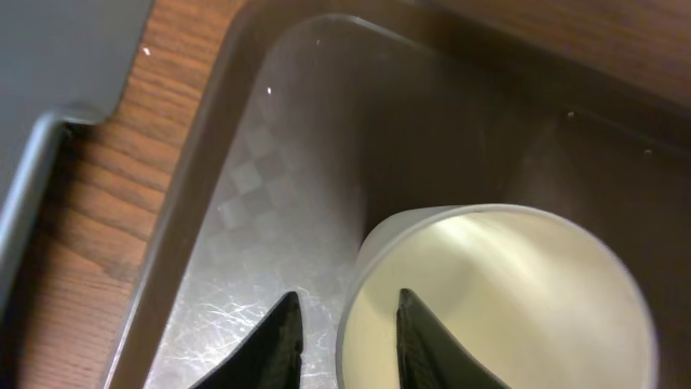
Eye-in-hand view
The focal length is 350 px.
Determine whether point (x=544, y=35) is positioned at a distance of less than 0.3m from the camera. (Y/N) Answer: Y
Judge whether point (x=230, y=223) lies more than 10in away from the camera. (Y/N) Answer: N
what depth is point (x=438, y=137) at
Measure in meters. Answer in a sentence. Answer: The estimated depth of point (x=438, y=137) from the camera is 0.166m.
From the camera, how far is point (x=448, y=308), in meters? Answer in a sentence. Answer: Along the camera's viewing axis, point (x=448, y=308) is 0.151m out.
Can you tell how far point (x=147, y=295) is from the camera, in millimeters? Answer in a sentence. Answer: From where the picture was taken, point (x=147, y=295) is about 166mm away.
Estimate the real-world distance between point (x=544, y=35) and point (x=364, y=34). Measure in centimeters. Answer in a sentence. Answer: The distance separating point (x=544, y=35) and point (x=364, y=34) is roughly 8.7cm.
